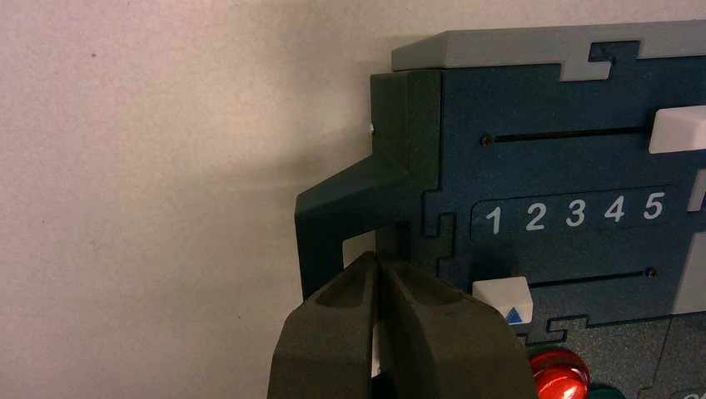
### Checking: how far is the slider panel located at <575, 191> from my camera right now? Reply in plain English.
The camera is 4.6 inches from the slider panel located at <575, 191>.

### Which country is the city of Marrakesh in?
Marrakesh is in Morocco.

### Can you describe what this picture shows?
A gripper's dark fingers are next to a dark panel with sliders, a row of numbers and a red button, resting on a pale surface.

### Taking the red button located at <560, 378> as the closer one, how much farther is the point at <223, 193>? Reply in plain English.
It's 1.0 inches deeper.

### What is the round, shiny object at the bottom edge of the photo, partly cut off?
a red button

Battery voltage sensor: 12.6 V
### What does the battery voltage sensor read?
The battery voltage sensor reads 12.6 V.

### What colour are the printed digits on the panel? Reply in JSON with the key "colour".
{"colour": "white"}

